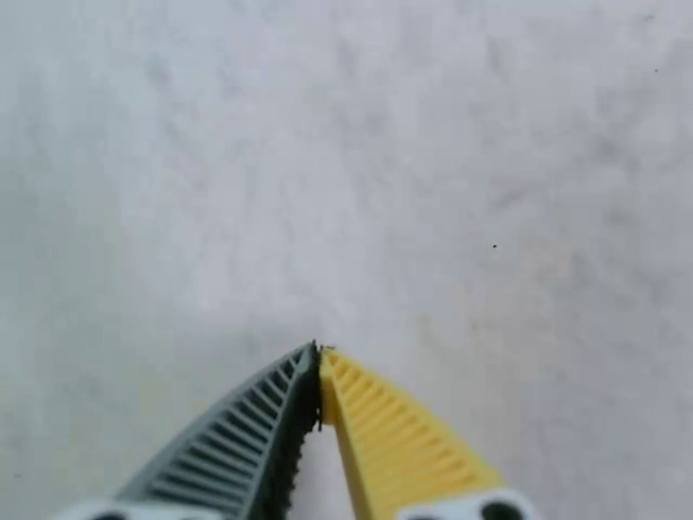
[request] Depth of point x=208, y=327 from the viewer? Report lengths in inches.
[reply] Its depth is about 5 in.
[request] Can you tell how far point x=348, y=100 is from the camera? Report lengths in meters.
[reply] I'd say 0.15 m.
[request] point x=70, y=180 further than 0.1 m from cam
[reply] Yes.
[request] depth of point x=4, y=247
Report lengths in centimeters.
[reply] Depth: 15 cm.
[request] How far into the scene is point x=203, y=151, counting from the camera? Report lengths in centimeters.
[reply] Somewhere near 15 cm.
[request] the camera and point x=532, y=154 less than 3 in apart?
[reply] No.
